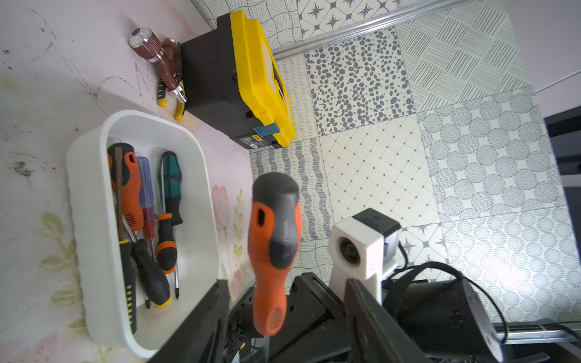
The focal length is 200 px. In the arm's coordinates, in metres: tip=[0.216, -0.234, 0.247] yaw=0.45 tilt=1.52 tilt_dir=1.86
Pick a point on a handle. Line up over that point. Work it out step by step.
Handle: at (273, 251)
Where the gripper would land: (274, 294)
Offset right in the image ≈ -0.020 m
Offset up in the image ≈ 0.007 m
Image right, in the arm's axes = (cos(yaw), sin(yaw)) = (cos(0.45), sin(0.45)) = (0.900, 0.435)
Image up, in the arm's axes = (-sin(yaw), cos(yaw)) = (-0.435, 0.900)
Move = offset right * image right + offset up * image up = -0.020 * (0.900, 0.435) + 0.007 * (-0.435, 0.900) = (-0.021, -0.002) m
New position = tip + move = (0.216, -0.234) + (-0.021, -0.002) = (0.195, -0.236) m
Distance to move = sqrt((-0.021)^2 + (-0.002)^2) = 0.021 m
Already lined up (within 0.02 m)? 0.021 >= 0.02, so no
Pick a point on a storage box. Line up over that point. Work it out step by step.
Storage box: at (94, 194)
Where the gripper would land: (274, 294)
Offset right in the image ≈ -0.030 m
Offset up in the image ≈ 0.096 m
Image right, in the arm's axes = (cos(yaw), sin(yaw)) = (cos(0.45), sin(0.45)) = (0.900, 0.435)
Image up, in the arm's axes = (-sin(yaw), cos(yaw)) = (-0.435, 0.900)
Move = offset right * image right + offset up * image up = -0.030 * (0.900, 0.435) + 0.096 * (-0.435, 0.900) = (-0.069, 0.073) m
New position = tip + move = (0.216, -0.234) + (-0.069, 0.073) = (0.147, -0.161) m
Distance to move = sqrt((-0.069)^2 + 0.073^2) = 0.100 m
Already lined up (within 0.02 m)? 0.100 >= 0.02, so no
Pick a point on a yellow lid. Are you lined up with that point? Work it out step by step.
Yellow lid: at (245, 82)
Where the gripper would land: (274, 294)
Offset right in the image ≈ -0.030 m
Offset up in the image ≈ 0.348 m
Image right, in the arm's axes = (cos(yaw), sin(yaw)) = (cos(0.45), sin(0.45)) = (0.900, 0.435)
Image up, in the arm's axes = (-sin(yaw), cos(yaw)) = (-0.435, 0.900)
Move = offset right * image right + offset up * image up = -0.030 * (0.900, 0.435) + 0.348 * (-0.435, 0.900) = (-0.178, 0.300) m
New position = tip + move = (0.216, -0.234) + (-0.178, 0.300) = (0.038, 0.066) m
Distance to move = sqrt((-0.178)^2 + 0.300^2) = 0.349 m
Lined up (within 0.02 m)? 0.349 >= 0.02, so no
